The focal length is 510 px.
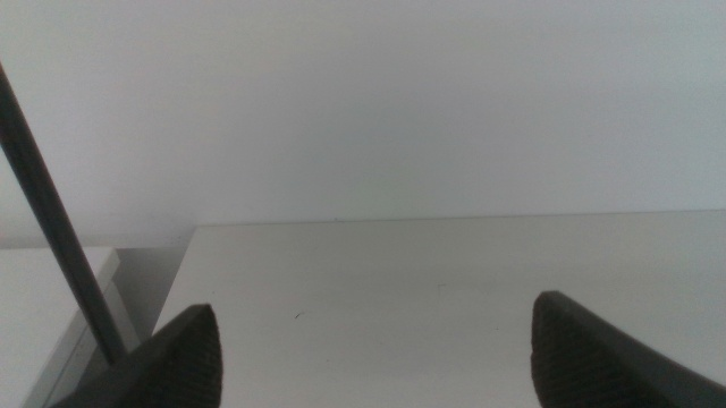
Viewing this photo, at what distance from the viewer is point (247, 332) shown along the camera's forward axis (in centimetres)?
51.0

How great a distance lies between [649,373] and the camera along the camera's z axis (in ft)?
0.27

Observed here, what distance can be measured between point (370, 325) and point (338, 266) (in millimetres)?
98

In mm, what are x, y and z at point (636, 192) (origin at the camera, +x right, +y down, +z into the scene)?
(346, -15, 652)

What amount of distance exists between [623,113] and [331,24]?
35.1 cm

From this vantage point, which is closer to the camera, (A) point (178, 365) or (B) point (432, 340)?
(A) point (178, 365)

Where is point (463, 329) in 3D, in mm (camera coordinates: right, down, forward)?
(99, 123, 508)

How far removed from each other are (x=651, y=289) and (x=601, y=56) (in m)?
0.26

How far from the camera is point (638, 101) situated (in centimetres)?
59.4

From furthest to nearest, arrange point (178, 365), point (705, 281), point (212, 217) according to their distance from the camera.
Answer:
point (212, 217)
point (705, 281)
point (178, 365)

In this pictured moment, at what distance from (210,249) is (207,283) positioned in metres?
0.06

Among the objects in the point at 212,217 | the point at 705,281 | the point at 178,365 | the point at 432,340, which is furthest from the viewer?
the point at 212,217

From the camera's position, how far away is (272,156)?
0.62m

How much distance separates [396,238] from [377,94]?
17.6cm

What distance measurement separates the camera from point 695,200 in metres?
0.66

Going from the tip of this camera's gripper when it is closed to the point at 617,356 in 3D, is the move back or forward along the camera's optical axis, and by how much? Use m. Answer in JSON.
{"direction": "back", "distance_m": 0.033}

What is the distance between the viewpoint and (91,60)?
56.4 centimetres

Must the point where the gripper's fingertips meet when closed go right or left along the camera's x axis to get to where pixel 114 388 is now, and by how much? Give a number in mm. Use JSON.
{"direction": "left", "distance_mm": 43}

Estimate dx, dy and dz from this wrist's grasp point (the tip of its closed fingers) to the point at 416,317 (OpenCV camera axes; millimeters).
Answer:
(51, 84, 400)

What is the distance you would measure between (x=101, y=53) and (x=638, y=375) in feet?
2.00

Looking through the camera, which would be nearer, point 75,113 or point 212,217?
point 75,113

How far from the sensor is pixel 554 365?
10.8cm

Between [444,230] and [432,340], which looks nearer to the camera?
[432,340]

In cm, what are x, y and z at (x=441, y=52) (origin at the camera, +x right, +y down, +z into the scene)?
(8.7, -16.6, 56.4)

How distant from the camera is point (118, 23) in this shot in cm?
54.5

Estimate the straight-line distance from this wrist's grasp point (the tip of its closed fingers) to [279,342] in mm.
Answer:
401

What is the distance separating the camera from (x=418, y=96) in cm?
58.7
